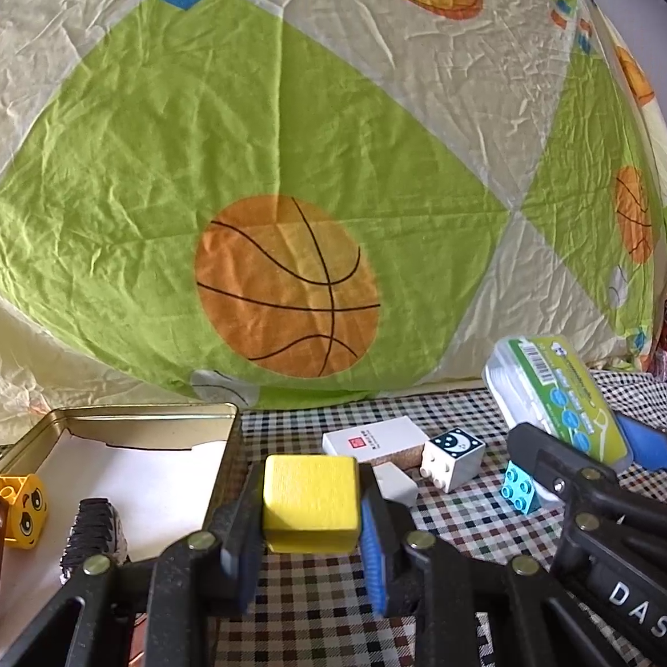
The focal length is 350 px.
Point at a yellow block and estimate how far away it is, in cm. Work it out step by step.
Pixel: (309, 491)
Edge pixels: (264, 503), (359, 504)
Span in the image = √((359 − 264)² + (504 − 503)²) = 95 px
Actual span ≈ 2.7 cm
Depth = focal length × actual span / span in the image = 350 × 2.7 / 95 = 9.9 cm
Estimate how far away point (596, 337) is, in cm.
37.1
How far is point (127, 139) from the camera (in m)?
0.19
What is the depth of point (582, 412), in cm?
11.5
